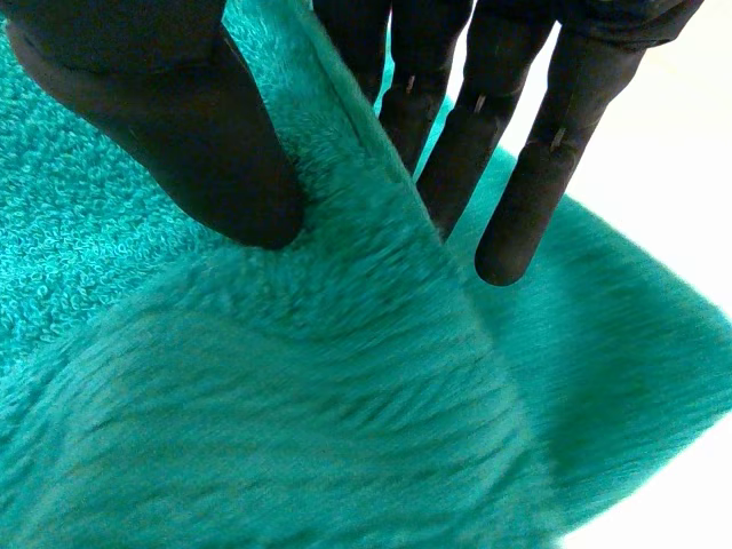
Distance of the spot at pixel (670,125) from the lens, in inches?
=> About 14.1 inches from the camera.
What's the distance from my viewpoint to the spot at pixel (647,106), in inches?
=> Maybe 14.7 inches.
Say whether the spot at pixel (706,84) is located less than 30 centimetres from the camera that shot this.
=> no
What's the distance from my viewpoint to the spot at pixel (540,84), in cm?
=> The spot at pixel (540,84) sits about 32.7 centimetres away.
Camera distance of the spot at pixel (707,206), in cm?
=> Estimated at 27.6 centimetres.
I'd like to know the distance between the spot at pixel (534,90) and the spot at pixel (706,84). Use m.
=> About 0.274 metres apart.
